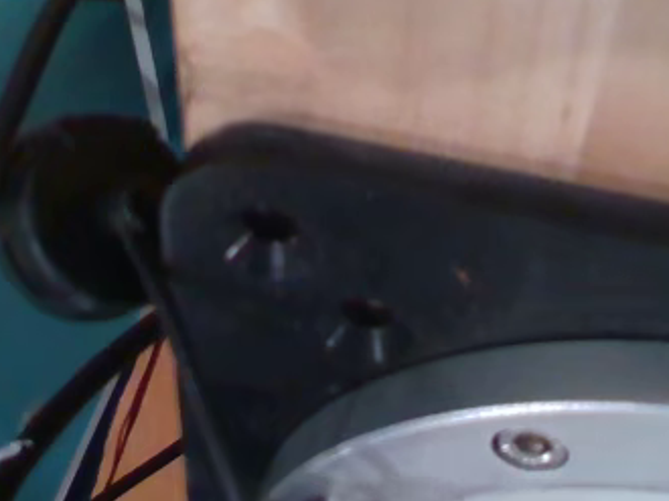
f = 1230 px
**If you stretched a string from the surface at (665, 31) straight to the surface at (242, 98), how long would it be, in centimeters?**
4 cm.

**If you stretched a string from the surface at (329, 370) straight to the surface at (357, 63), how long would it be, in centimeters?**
4 cm.

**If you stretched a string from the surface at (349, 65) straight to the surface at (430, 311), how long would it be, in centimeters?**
3 cm.

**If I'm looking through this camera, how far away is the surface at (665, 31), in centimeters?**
11 cm.

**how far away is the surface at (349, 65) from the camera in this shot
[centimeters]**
12 cm.

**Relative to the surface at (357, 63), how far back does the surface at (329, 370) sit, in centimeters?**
3 cm.

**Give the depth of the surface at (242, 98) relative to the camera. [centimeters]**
13 cm.

